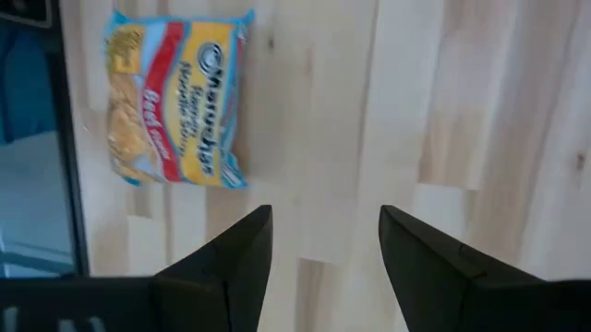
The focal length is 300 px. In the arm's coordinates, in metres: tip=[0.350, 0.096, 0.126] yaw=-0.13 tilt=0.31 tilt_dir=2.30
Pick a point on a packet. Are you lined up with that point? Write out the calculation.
Packet: at (173, 54)
Going straight down, the gripper lands at: (350, 165)
Gap right in the picture ≈ -0.125 m
Gap up in the picture ≈ 0.082 m
Picture right, in the arm's axes = (cos(yaw), sin(yaw)) = (cos(-0.13), sin(-0.13)) = (0.992, -0.130)
Picture up, in the arm's axes = (-sin(yaw), cos(yaw)) = (0.130, 0.992)
Move = gap right × picture right + gap up × picture up = -0.125 × (0.992, -0.130) + 0.082 × (0.130, 0.992) = (-0.113, 0.098) m
New position = tip + move = (0.350, 0.096) + (-0.113, 0.098) = (0.237, 0.194) m
Distance to move = √((-0.113)² + 0.098²) = 0.150 m
Lined up (within 0.02 m)? 0.150 ≥ 0.02, so no
